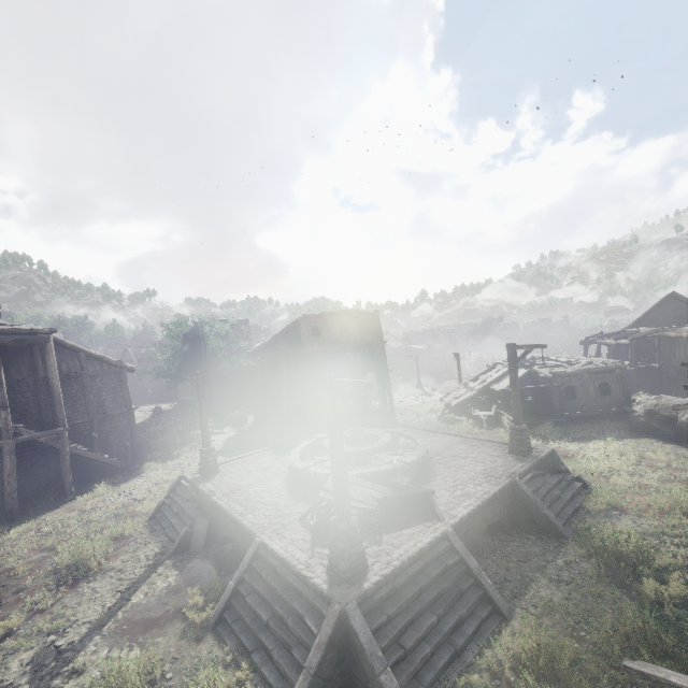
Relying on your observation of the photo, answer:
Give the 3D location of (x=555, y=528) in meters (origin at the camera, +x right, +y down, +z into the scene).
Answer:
(7.01, 6.12, 11.41)

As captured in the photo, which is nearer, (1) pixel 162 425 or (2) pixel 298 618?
(2) pixel 298 618

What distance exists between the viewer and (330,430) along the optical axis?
846cm

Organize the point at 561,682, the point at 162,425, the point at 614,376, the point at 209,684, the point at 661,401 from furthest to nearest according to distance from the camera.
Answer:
the point at 162,425, the point at 614,376, the point at 661,401, the point at 209,684, the point at 561,682

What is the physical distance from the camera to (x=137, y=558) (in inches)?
489

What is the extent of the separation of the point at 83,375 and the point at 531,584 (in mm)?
25605

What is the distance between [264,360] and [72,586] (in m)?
23.4

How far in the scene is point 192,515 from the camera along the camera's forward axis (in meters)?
13.6

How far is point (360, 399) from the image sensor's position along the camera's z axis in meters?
22.4

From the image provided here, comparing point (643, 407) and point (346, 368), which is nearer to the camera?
point (643, 407)

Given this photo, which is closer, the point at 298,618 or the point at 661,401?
the point at 298,618

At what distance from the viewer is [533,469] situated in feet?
44.2

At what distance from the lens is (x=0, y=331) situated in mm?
16875

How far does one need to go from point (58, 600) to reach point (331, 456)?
10.2 m

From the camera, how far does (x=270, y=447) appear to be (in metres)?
19.0

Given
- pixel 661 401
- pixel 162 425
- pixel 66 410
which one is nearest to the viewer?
pixel 661 401

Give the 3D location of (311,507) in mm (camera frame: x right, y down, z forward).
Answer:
(-1046, 5231, 10977)

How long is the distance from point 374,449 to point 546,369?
18672 mm

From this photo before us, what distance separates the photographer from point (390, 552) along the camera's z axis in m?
9.02

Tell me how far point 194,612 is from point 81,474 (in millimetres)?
17100

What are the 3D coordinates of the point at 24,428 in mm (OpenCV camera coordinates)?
(-16240, 4285, 17469)

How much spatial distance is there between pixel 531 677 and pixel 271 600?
5695mm

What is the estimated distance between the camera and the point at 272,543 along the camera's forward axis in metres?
9.74
